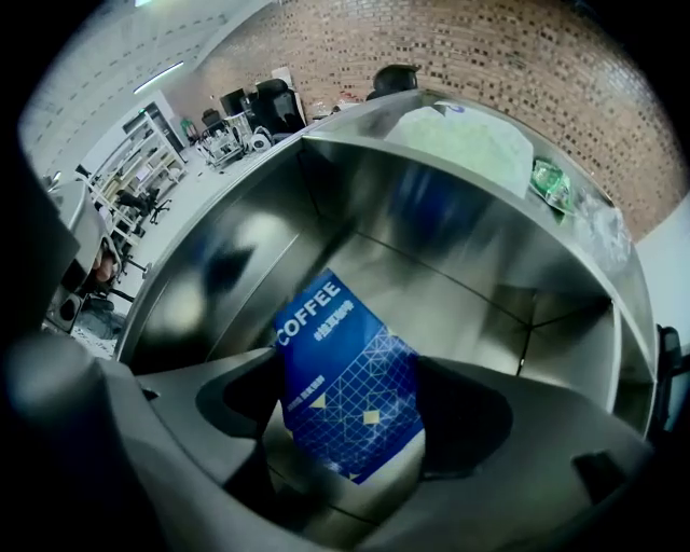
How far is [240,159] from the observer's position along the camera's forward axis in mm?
2541

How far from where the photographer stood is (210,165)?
2456 mm

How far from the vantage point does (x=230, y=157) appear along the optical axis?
240.8 cm

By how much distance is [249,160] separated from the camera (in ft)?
8.079

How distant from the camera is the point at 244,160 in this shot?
2.494m
